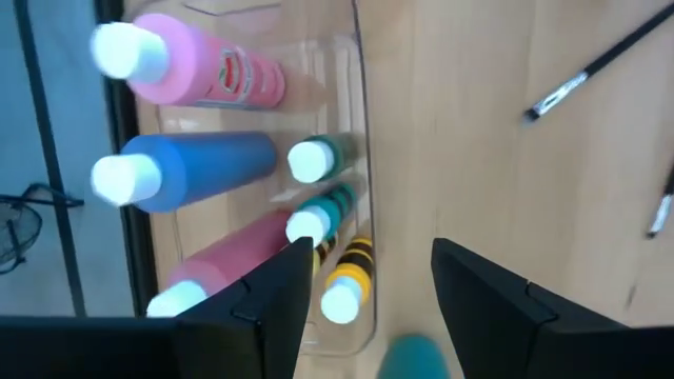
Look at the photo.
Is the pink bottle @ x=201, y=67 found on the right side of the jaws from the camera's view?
No.

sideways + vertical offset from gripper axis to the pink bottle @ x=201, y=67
Move the gripper 91 mm to the left and 56 mm up.

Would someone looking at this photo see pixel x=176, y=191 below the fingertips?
No.

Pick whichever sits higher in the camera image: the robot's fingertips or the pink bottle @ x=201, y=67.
In the camera image, the pink bottle @ x=201, y=67 appears higher than the robot's fingertips.

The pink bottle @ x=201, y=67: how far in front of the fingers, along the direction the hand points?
I'd say 114 mm.

